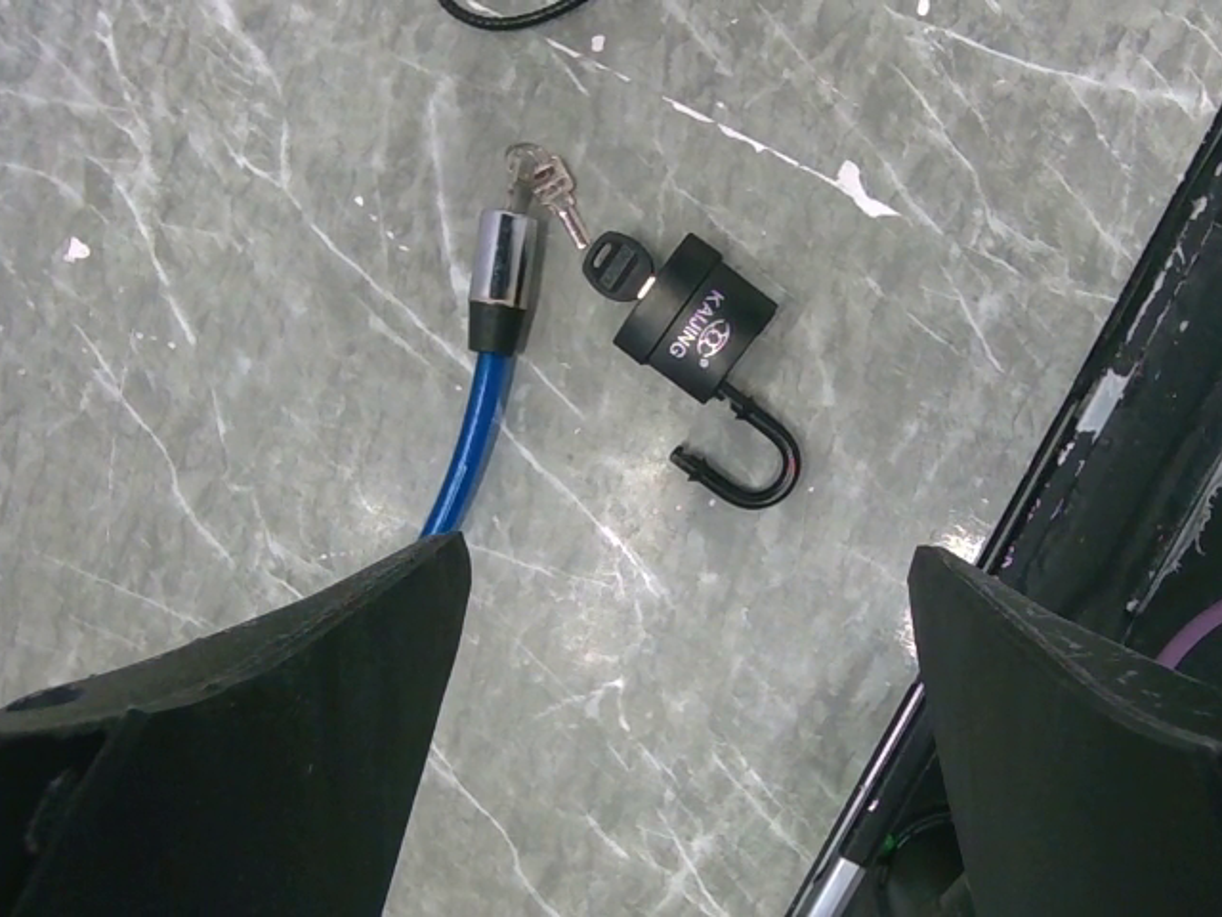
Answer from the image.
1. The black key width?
1.2 inches
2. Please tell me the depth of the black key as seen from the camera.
13.7 inches
